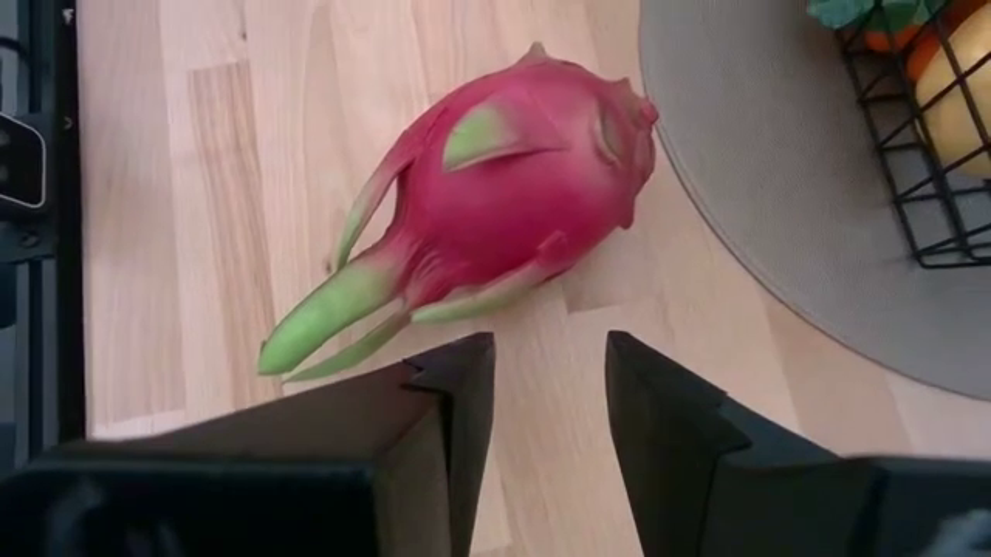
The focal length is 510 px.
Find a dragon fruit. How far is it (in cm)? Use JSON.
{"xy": [517, 167], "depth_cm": 16.4}
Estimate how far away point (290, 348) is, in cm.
18.0
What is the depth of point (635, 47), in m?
0.274
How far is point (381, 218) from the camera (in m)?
0.251
